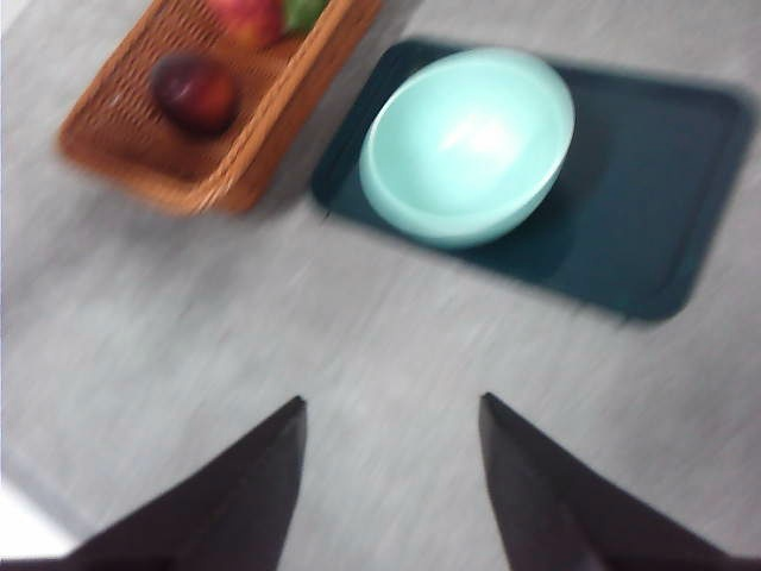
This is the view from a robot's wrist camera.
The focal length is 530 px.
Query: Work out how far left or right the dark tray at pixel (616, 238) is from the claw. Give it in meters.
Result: right: 0.134 meters
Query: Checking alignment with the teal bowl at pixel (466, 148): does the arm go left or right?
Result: right
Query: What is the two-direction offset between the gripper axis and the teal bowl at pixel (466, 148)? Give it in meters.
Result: right: 0.052 meters, then up: 0.026 meters
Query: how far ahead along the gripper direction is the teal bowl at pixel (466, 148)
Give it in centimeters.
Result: 27.5 centimeters
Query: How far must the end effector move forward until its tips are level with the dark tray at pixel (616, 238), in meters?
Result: 0.204 meters
